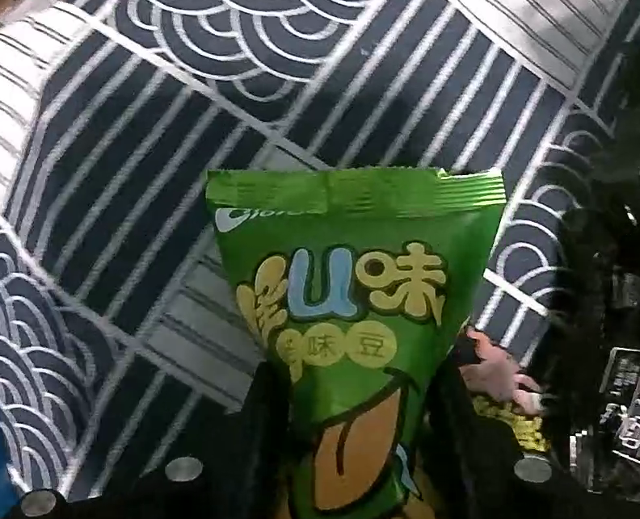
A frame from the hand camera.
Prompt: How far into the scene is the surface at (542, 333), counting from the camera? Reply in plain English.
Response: The depth of the surface at (542, 333) is 6.0 inches.

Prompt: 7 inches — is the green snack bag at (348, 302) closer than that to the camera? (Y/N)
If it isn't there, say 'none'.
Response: Y

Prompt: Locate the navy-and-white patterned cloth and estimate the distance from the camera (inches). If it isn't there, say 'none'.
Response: (324, 44), 5.7 inches

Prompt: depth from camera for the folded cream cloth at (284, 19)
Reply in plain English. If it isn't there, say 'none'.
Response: none

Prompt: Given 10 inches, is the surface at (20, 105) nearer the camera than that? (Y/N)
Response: Y

